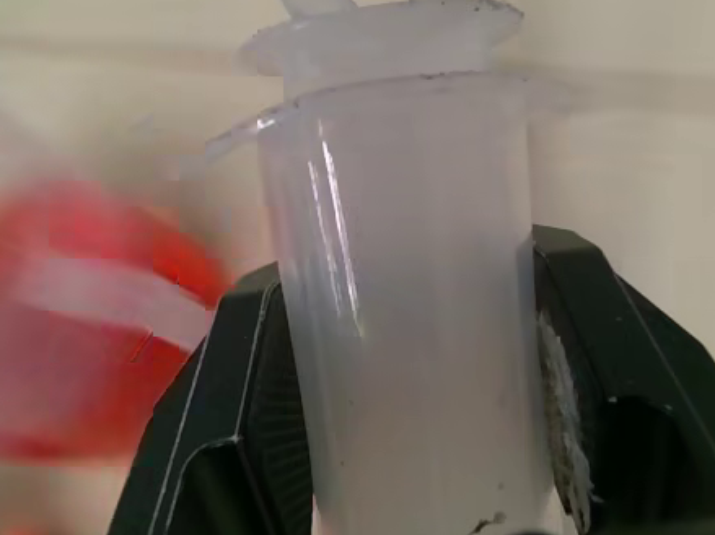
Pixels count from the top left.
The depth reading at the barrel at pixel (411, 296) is 7.6 centimetres.
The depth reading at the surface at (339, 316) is 7.7 centimetres.
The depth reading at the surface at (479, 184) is 7.5 centimetres.
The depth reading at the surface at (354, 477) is 8.1 centimetres.
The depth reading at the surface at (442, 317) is 7.7 centimetres.
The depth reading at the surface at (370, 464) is 8.1 centimetres.
